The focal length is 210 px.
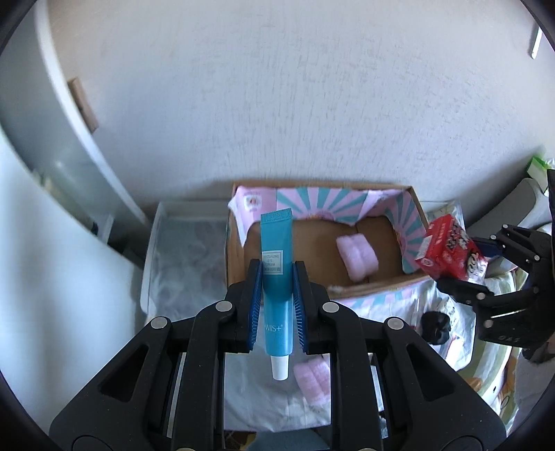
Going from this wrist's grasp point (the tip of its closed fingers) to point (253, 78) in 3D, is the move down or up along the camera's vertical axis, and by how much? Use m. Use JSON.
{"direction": "up", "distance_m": 0.189}

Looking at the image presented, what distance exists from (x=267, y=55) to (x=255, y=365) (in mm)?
418

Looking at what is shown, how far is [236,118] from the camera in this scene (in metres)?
0.222

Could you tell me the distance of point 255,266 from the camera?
11.1cm

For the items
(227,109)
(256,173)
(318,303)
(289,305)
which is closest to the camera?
(318,303)

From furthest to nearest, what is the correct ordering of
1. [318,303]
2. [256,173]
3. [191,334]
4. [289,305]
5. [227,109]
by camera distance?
[256,173] → [227,109] → [289,305] → [318,303] → [191,334]

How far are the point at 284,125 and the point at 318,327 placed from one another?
23.7 centimetres

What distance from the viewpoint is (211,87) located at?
0.181m

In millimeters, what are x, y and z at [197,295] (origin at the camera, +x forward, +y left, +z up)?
(341, 137, -117)

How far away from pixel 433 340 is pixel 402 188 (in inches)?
12.16

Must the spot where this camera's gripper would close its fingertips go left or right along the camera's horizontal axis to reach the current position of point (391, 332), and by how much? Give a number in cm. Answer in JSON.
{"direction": "right", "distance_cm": 4.0}

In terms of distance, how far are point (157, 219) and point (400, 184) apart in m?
0.458

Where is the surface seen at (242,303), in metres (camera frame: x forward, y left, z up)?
(0.081, 0.014, -0.030)

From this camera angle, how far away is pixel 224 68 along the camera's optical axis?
16.5 centimetres

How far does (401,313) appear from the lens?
1.095 ft

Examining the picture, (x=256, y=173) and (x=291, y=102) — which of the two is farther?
(x=256, y=173)

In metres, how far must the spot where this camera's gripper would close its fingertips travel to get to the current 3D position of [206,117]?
0.197

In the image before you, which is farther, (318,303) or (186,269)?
(186,269)

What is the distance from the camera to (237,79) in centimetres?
18.0

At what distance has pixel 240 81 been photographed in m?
0.182

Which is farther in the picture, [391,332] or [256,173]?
[256,173]

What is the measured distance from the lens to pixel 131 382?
0.042m

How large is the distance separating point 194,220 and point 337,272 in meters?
0.280

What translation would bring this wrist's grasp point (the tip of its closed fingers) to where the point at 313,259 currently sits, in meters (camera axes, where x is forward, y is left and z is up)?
(0.246, -0.066, -0.022)

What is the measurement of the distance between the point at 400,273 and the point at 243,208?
321 mm

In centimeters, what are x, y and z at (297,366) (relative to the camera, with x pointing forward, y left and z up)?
(29.3, -3.4, -22.5)

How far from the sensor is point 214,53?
0.149 meters
